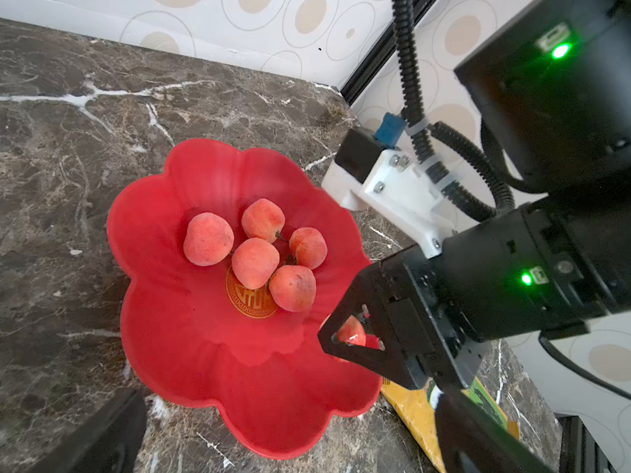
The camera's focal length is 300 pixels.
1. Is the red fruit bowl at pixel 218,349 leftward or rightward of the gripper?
left
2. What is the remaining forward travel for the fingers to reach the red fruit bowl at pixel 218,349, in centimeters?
approximately 11.1 cm
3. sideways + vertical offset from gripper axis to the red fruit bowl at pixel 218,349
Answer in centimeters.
5.7 cm to the left, 9.5 cm down
